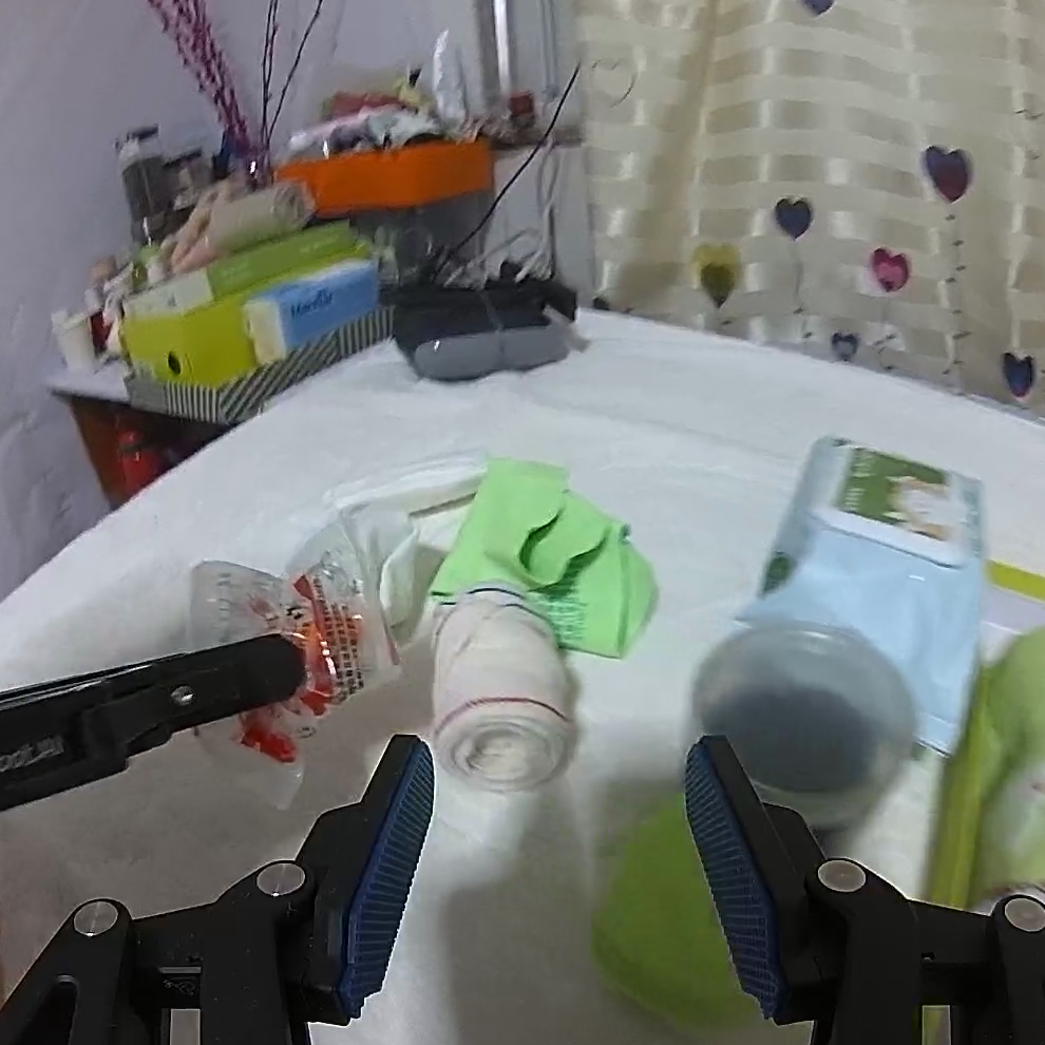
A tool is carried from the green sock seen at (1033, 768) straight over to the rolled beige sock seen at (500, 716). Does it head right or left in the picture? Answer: Left
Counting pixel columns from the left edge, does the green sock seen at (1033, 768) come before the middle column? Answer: No
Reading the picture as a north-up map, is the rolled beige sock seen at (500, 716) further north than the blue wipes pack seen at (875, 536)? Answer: No
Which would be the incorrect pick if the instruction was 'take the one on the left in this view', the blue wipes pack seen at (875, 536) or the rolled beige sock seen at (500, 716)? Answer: The blue wipes pack
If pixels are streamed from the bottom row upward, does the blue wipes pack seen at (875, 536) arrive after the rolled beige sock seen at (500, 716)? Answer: Yes
